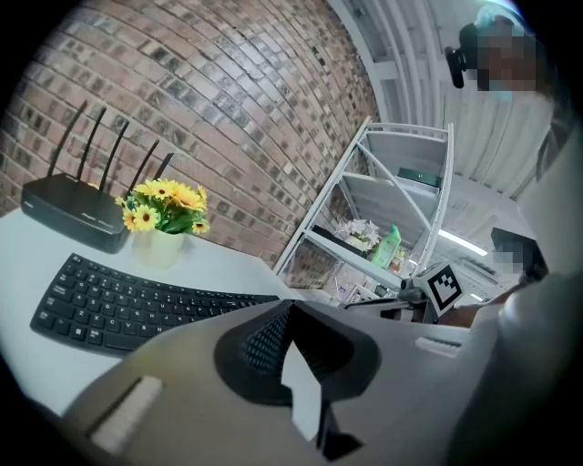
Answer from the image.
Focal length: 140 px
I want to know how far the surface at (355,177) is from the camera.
The camera is 72.0 centimeters from the surface at (355,177).
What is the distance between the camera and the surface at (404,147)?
Somewhere near 68.8 centimeters.
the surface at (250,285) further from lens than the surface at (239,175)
No
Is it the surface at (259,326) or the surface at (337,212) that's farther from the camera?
I'd go with the surface at (337,212).
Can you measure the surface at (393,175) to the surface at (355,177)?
Approximately 61.4 centimeters.
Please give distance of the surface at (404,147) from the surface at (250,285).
Looks like 119.9 centimeters.
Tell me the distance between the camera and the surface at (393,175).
Around 98.2 centimeters.
